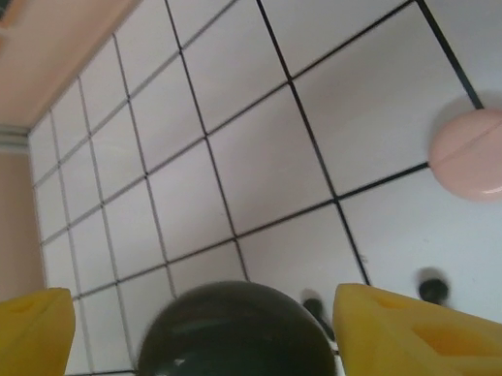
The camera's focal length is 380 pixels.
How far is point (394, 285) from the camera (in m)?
0.242
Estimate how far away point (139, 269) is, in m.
0.435
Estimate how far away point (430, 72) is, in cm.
23.3
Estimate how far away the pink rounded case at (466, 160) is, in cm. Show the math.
True size ≈ 4.6 cm
Endpoints: (466, 112), (466, 198)
Size in the image = 198 - 112 = 86 px
Distance = focal length · true size / size in the image = 380 · 4.6 / 86 = 20.3 cm
